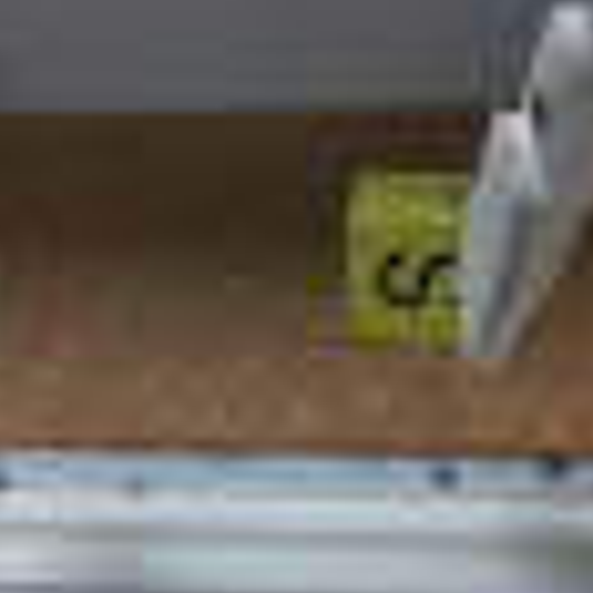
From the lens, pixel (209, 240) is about 34.6 cm away.
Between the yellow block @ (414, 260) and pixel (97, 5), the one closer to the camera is the yellow block @ (414, 260).
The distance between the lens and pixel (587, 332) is 27.3 cm.
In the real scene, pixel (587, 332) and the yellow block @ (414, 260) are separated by 4.9 cm, point to point.
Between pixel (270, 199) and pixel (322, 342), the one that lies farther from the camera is pixel (270, 199).
